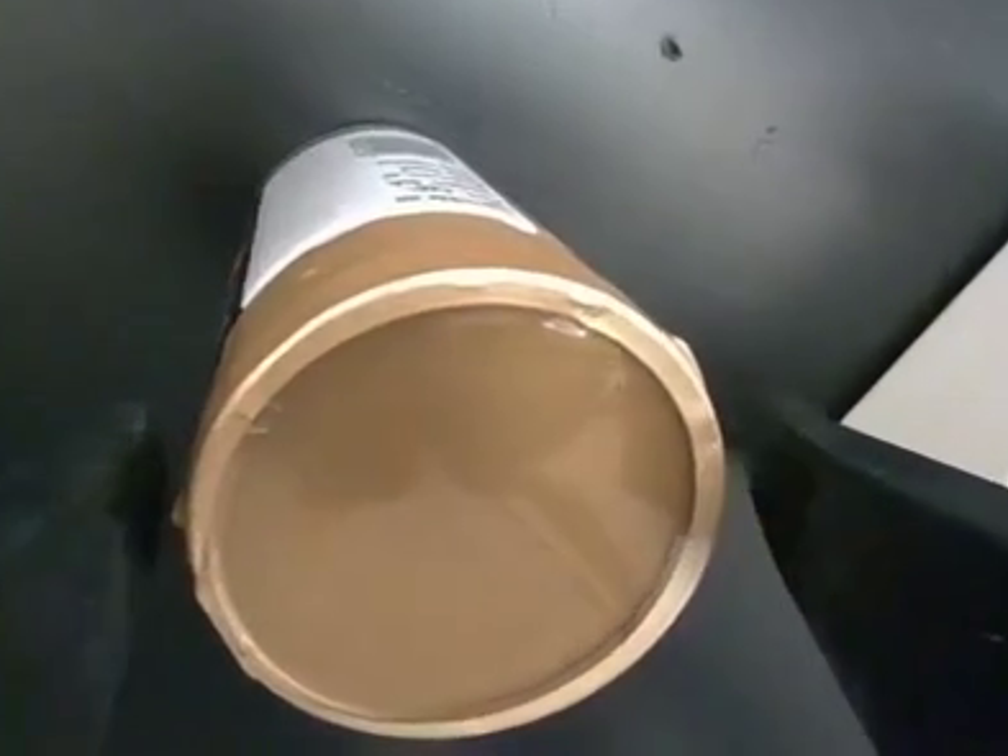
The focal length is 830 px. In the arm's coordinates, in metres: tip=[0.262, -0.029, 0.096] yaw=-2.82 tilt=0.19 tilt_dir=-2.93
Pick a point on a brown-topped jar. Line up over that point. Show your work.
Brown-topped jar: pixel (452, 506)
Where the gripper would land: (459, 447)
Error right in the image ≈ -0.004 m
Error up in the image ≈ -0.001 m
Image right, in the arm's axes = (cos(yaw), sin(yaw)) = (cos(-2.82), sin(-2.82)) = (-0.949, -0.316)
Image up, in the arm's axes = (-sin(yaw), cos(yaw)) = (0.316, -0.949)
Move = error right * image right + error up * image up = -0.004 * (-0.949, -0.316) + (-0.001) * (0.316, -0.949) = (0.003, 0.002) m
New position = tip + move = (0.262, -0.029) + (0.003, 0.002) = (0.265, -0.027) m
Length of the move = sqrt(0.003^2 + 0.002^2) = 0.004 m
Lined up before moving (within 0.02 m)? 0.004 < 0.02, so yes
